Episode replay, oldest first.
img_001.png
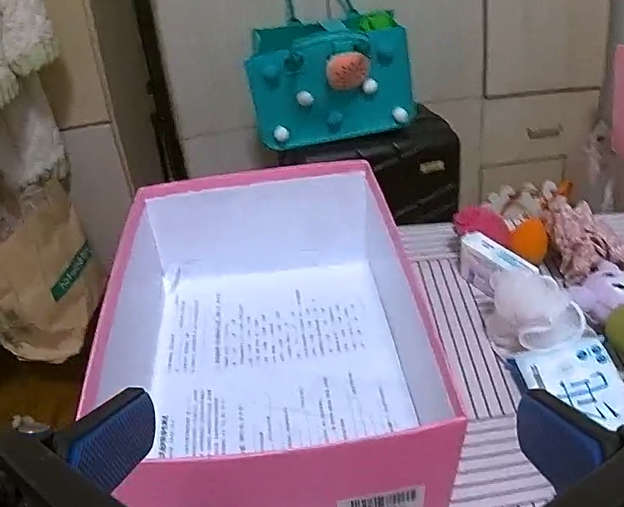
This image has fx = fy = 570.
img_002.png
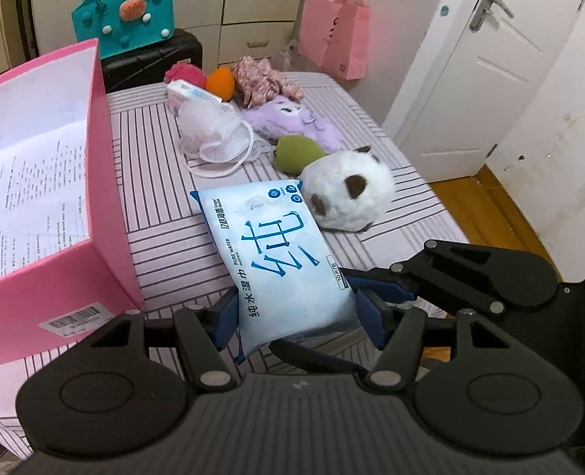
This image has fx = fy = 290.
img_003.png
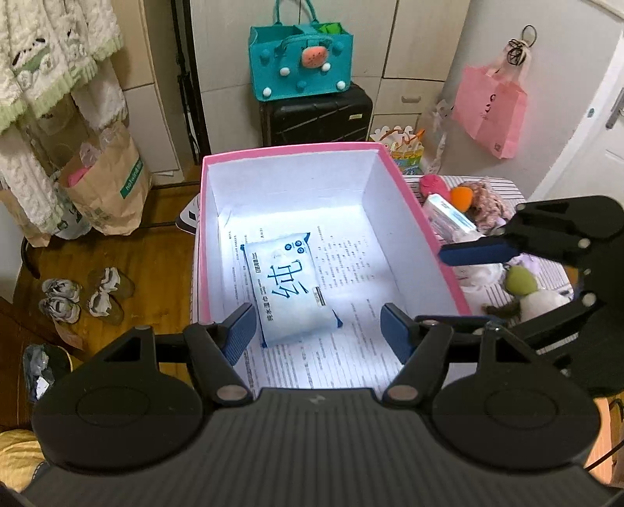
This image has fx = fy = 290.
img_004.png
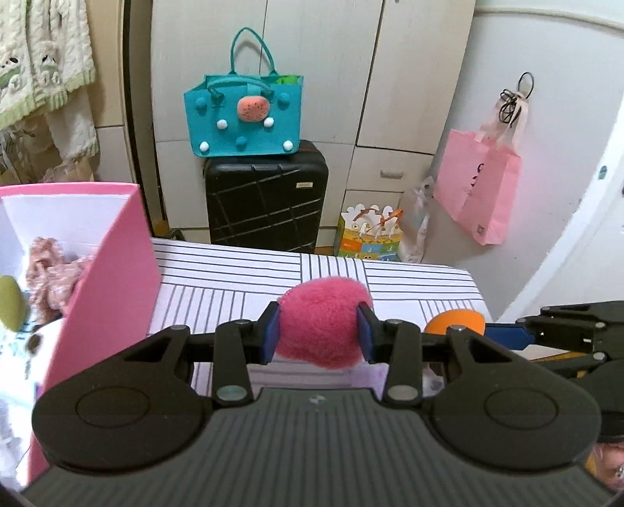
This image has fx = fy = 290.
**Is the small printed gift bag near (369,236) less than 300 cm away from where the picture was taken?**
Yes

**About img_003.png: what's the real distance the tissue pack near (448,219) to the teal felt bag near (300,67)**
60.1 cm

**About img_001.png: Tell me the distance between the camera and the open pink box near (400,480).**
27.7 cm

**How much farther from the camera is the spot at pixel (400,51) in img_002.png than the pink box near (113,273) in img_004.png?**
50.3 cm

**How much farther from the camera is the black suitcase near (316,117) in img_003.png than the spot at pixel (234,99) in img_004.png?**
19.2 cm

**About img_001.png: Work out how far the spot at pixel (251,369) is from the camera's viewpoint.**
43.4 cm

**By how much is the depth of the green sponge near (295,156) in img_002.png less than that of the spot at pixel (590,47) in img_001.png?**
91.0 cm

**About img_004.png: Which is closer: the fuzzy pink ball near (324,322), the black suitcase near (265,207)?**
The fuzzy pink ball

